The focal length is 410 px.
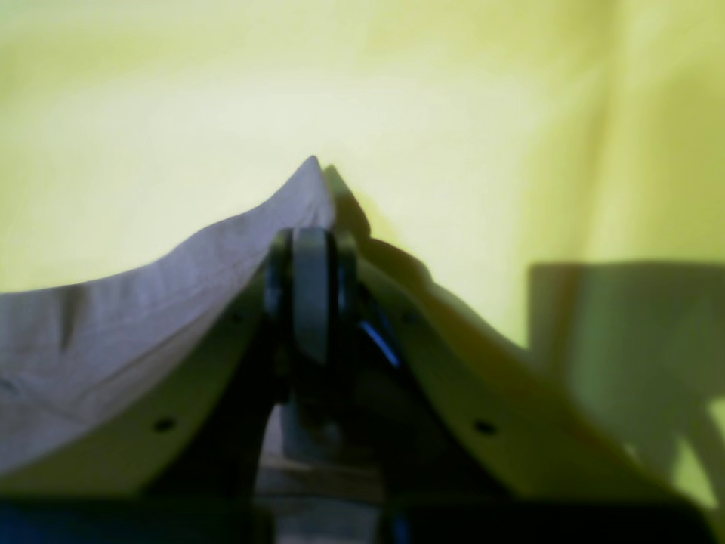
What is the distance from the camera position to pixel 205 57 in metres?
0.160

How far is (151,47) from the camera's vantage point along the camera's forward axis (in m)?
0.164

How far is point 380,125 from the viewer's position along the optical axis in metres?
0.147

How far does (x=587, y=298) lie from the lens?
0.435ft

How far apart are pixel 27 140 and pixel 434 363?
205 millimetres

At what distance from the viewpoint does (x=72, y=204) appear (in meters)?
0.165

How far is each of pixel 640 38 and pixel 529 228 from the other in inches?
2.62

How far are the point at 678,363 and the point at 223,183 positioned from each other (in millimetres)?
158

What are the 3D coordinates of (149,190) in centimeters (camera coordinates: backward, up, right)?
(-16.0, 3.3, -8.6)

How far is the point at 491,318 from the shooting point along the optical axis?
136mm

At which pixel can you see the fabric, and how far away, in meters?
(152, 302), 0.146 meters

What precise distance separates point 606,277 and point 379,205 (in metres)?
0.073

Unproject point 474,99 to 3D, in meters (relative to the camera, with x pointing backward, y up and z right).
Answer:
(-0.142, 0.057, 0.037)

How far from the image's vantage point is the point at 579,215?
13.5cm

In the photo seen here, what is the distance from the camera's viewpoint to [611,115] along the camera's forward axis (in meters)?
0.135
